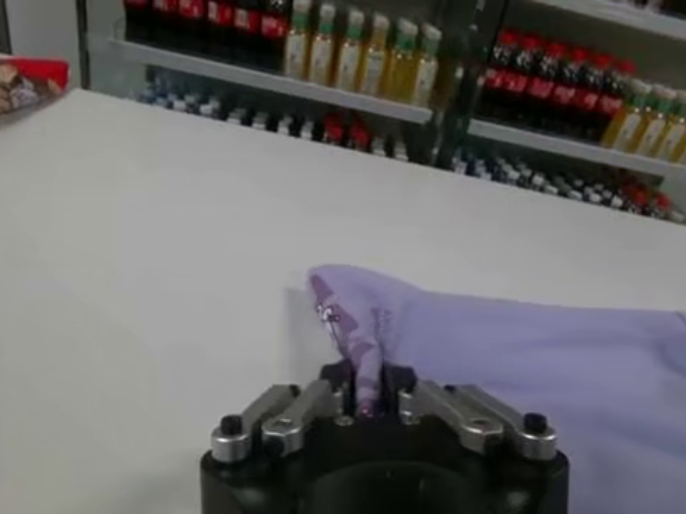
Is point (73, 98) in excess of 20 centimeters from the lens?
yes
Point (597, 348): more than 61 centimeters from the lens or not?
no
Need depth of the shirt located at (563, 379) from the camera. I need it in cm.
28.2
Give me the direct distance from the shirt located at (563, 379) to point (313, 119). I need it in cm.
135.4
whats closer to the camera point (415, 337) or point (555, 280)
point (415, 337)
